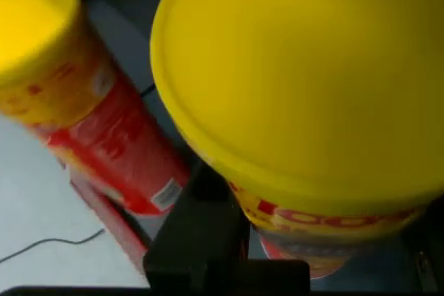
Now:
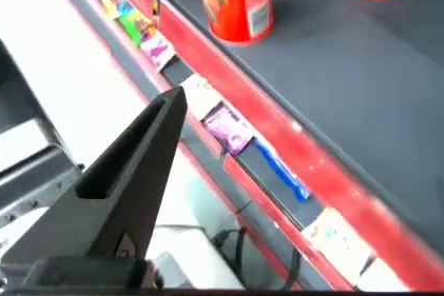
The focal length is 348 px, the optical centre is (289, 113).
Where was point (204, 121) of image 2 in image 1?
hidden
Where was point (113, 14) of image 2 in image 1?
hidden
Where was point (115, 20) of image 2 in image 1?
hidden
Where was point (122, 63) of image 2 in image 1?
hidden
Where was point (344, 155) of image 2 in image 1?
out of view
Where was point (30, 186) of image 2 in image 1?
out of view
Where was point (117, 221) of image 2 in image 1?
on the gripper
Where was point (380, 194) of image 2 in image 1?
out of view
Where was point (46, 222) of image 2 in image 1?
on the gripper
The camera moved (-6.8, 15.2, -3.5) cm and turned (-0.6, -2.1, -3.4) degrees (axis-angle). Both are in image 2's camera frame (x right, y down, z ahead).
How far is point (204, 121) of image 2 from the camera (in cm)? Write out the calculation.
In image 1: hidden, so can't triangulate
Depth ≈ 77.2 cm
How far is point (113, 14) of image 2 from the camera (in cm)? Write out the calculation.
In image 1: hidden, so can't triangulate
Depth ≈ 91.4 cm
